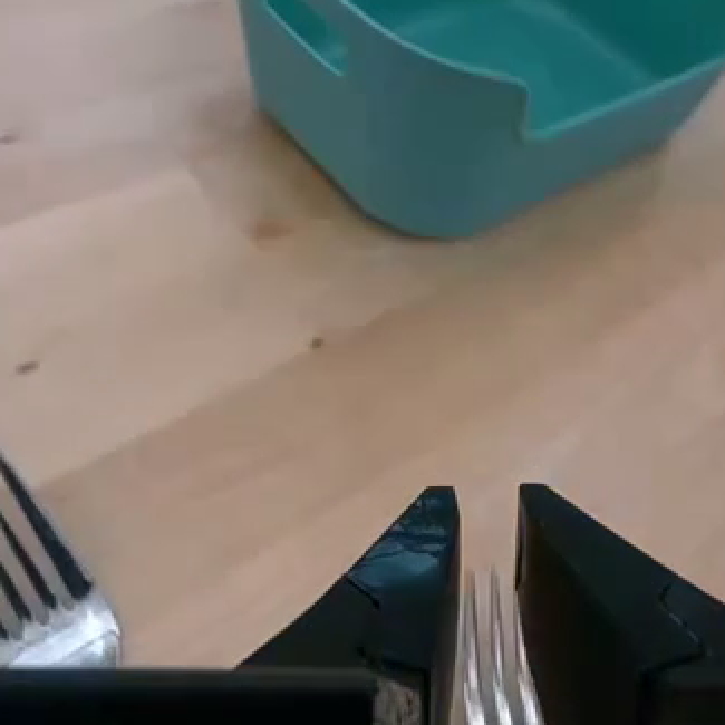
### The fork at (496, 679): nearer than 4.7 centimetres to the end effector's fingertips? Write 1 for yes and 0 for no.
0

